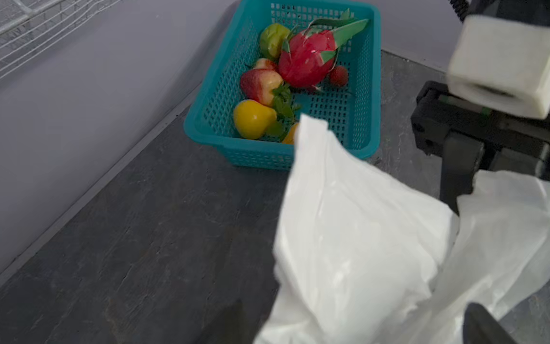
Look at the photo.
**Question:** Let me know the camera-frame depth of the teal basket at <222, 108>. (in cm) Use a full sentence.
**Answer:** Along the camera's viewing axis, the teal basket at <222, 108> is 53.2 centimetres out.

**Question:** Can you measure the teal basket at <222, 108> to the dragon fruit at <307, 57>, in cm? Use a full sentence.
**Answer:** Between the teal basket at <222, 108> and the dragon fruit at <307, 57>, the distance is 16.1 centimetres.

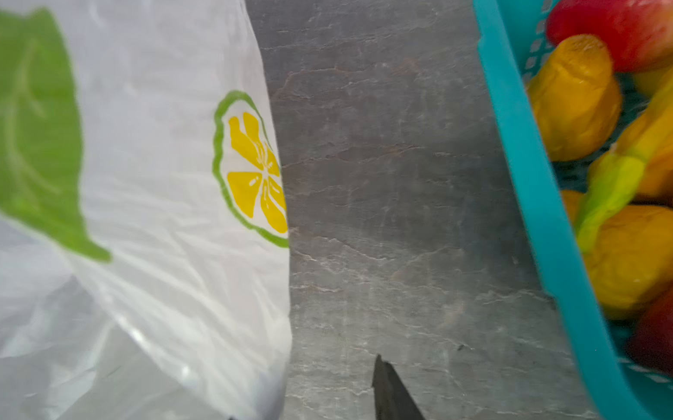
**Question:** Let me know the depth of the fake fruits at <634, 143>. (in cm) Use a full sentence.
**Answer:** Along the camera's viewing axis, the fake fruits at <634, 143> are 14.4 centimetres out.

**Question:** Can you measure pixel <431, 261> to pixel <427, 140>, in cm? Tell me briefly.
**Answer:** Between pixel <431, 261> and pixel <427, 140>, the distance is 10.9 centimetres.

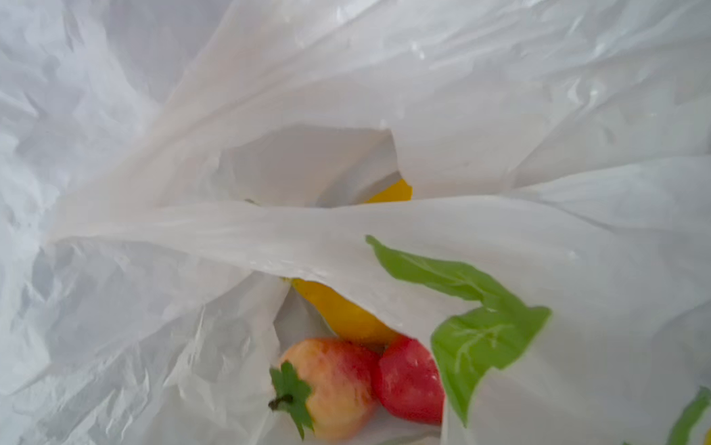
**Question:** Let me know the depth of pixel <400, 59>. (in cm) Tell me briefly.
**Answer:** Along the camera's viewing axis, pixel <400, 59> is 13.6 centimetres out.

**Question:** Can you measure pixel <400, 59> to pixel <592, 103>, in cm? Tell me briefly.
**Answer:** Between pixel <400, 59> and pixel <592, 103>, the distance is 5.3 centimetres.

